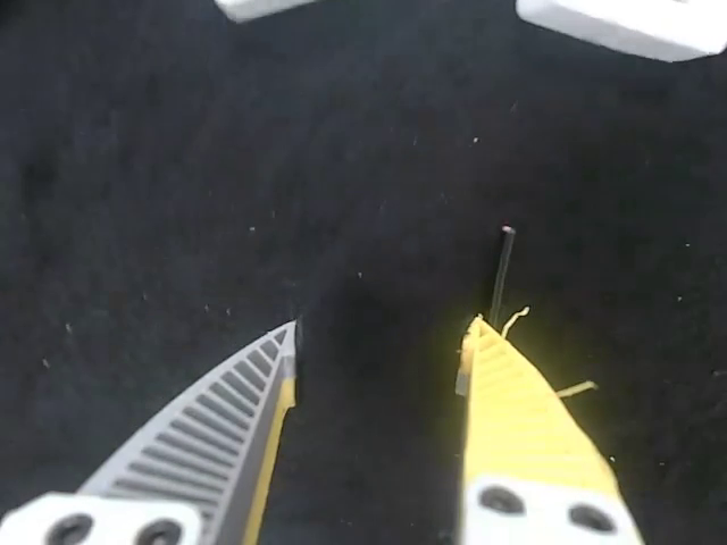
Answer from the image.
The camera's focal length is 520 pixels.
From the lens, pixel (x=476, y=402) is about 97mm away.
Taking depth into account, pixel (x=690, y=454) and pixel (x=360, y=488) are 109mm apart.
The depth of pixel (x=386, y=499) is 162mm.
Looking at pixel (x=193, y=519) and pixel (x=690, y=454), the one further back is pixel (x=690, y=454).
